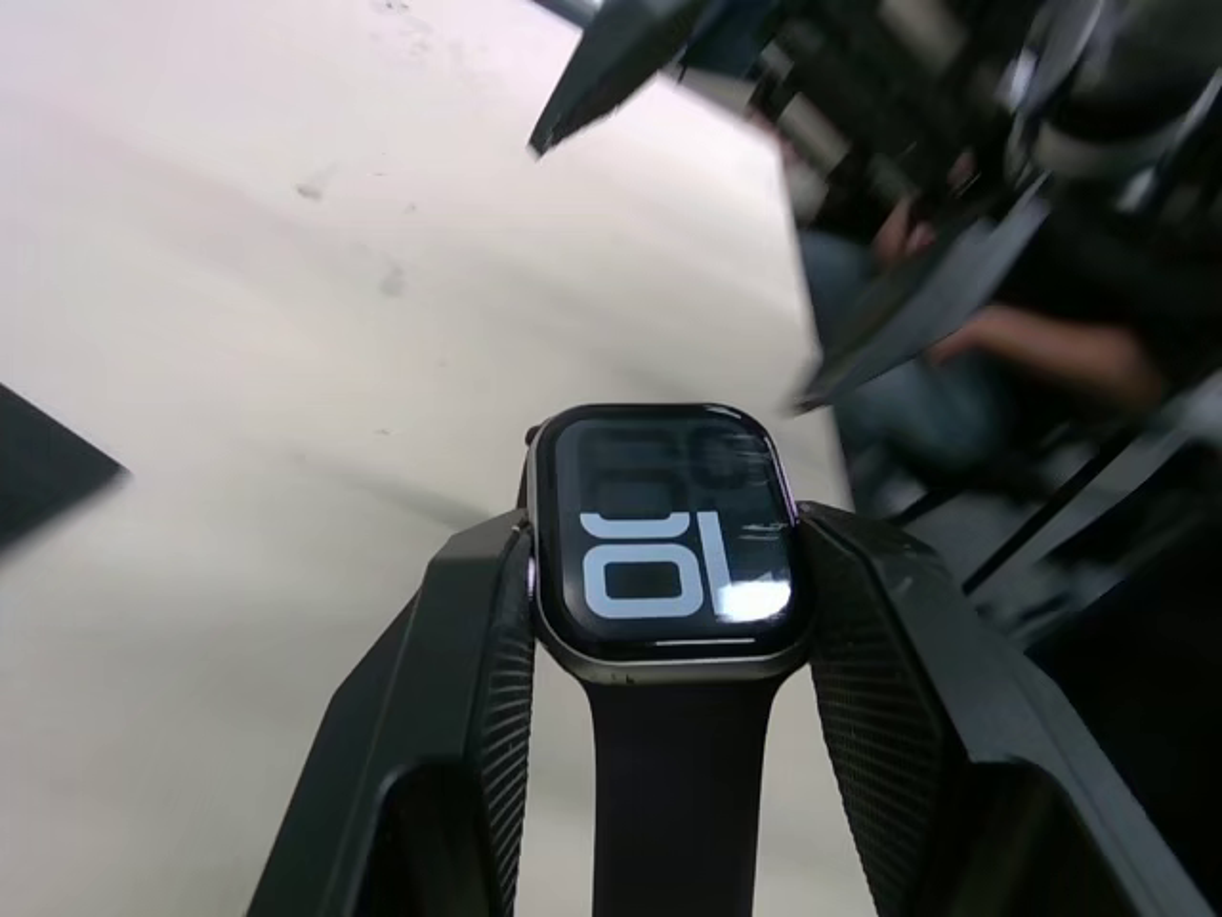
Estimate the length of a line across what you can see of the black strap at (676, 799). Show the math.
Physical size ~ 1.9 cm
Edge pixels: (597, 801), (759, 798)
Size in pixels = sqrt((759 - 597)**2 + (801 - 798)**2) = 162 px
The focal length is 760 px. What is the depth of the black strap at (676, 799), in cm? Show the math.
Depth = focal length * physical size / size in pixels = 760 * 1.9 / 162 = 8.9 cm
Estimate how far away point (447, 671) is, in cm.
6.4
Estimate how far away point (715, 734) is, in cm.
8.9
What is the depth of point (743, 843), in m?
0.089
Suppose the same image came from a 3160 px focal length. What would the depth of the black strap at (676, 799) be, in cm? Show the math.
Depth = focal length * physical size / size in pixels = 3160 * 1.9 / 162 = 37.1 cm
